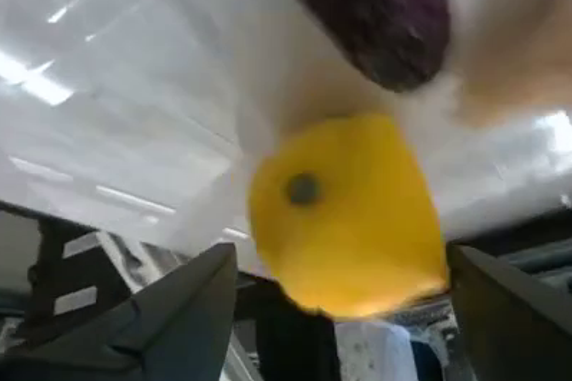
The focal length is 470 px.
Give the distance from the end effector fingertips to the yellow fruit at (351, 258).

Approximately 1.2 centimetres

